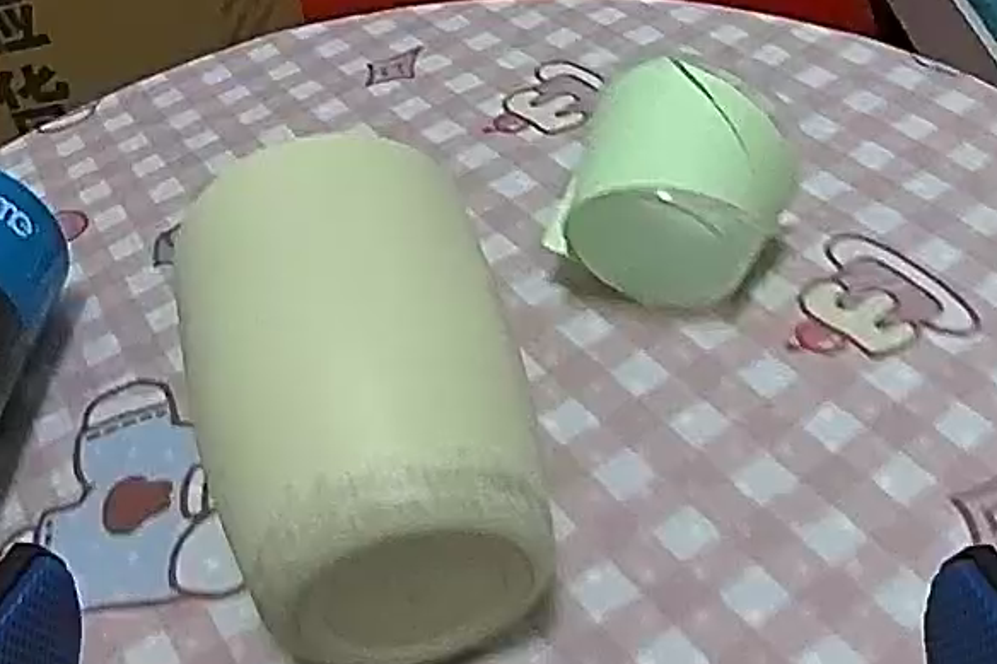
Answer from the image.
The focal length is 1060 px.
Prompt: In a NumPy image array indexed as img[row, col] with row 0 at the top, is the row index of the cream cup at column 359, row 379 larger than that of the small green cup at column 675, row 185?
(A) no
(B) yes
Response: B

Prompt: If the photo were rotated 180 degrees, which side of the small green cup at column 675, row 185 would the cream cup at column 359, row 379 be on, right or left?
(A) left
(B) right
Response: B

